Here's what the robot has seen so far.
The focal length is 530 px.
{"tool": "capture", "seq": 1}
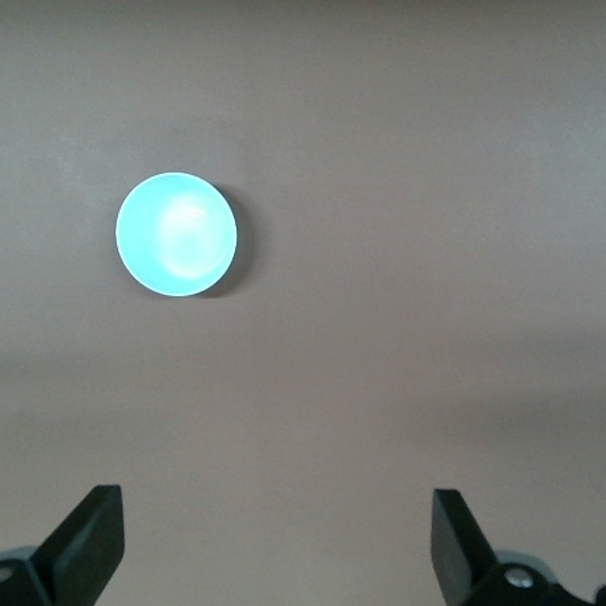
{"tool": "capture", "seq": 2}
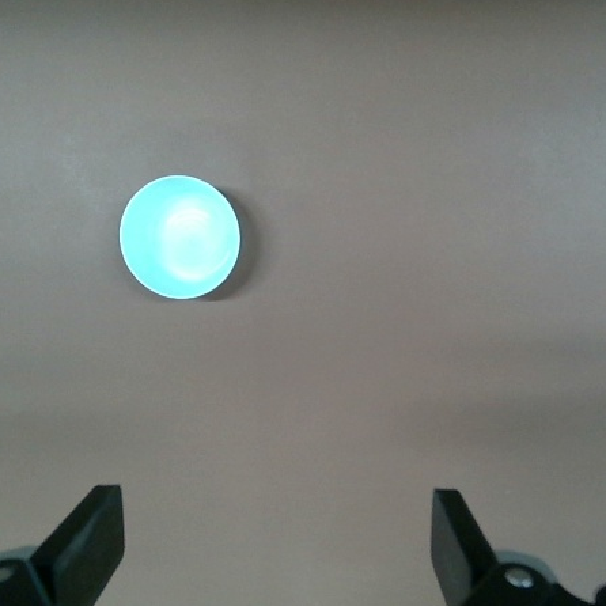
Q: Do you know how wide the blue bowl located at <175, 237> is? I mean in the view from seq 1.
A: 11.9 cm
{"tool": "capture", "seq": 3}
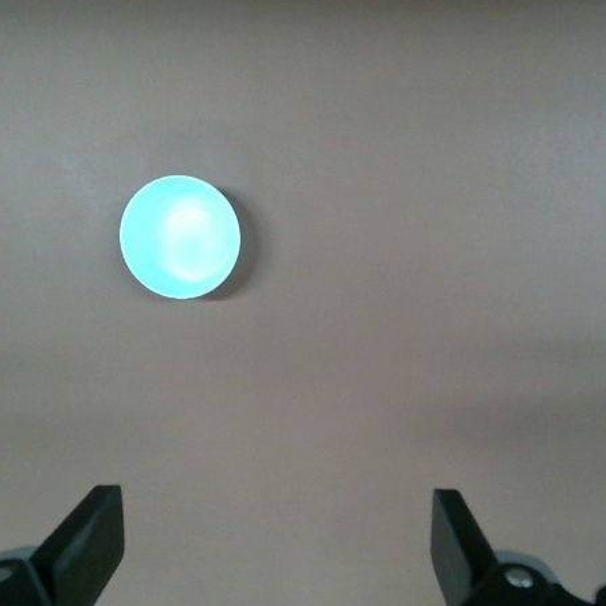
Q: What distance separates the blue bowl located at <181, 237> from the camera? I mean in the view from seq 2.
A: 54.9 cm
